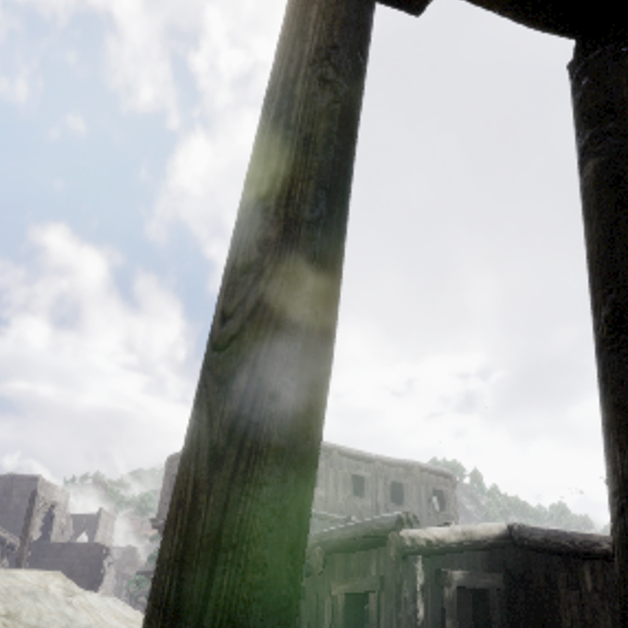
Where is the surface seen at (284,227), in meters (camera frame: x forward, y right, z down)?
(2.55, -0.12, -0.33)

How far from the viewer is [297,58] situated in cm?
290

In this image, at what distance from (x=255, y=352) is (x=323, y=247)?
495mm

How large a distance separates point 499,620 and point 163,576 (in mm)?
10704

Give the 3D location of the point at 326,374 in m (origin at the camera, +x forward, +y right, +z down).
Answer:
(2.49, 0.03, 0.20)

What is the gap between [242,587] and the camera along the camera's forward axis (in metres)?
2.06

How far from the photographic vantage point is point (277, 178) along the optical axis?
8.68 feet

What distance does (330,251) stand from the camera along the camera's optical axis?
8.54ft

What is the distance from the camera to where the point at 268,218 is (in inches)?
101

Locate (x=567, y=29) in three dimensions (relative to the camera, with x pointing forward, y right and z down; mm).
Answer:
(4533, 1623, -1851)

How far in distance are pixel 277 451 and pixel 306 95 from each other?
144 centimetres

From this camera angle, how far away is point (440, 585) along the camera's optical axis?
439 inches

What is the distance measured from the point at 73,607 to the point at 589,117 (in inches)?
302

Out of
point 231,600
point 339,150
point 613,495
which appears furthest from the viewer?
point 613,495

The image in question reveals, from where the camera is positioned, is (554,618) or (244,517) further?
(554,618)

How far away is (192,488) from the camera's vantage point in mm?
2206

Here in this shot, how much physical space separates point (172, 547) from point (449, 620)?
390 inches

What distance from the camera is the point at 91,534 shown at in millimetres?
69896

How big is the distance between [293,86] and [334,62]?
0.22 meters

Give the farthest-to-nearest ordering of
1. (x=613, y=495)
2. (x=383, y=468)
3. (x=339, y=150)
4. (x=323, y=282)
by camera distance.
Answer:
(x=383, y=468) → (x=613, y=495) → (x=339, y=150) → (x=323, y=282)

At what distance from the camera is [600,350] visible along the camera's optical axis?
3602 millimetres

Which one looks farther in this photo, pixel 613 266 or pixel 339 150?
pixel 613 266

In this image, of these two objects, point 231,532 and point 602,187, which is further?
point 602,187
